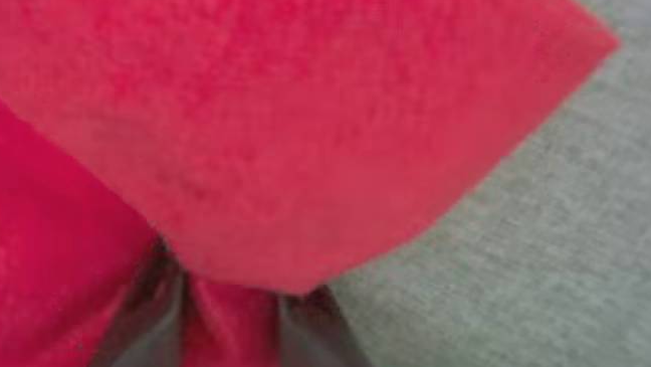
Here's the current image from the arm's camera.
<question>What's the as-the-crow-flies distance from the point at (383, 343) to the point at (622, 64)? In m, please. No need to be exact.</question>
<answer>approximately 0.05m</answer>
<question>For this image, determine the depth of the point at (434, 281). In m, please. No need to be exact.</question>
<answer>approximately 0.08m</answer>
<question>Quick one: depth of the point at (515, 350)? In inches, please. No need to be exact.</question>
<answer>approximately 3in</answer>
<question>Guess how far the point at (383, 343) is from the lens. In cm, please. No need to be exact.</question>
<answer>approximately 9cm</answer>
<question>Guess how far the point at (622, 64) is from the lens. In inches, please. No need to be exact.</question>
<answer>approximately 3in</answer>
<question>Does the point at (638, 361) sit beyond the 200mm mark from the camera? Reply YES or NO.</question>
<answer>NO</answer>
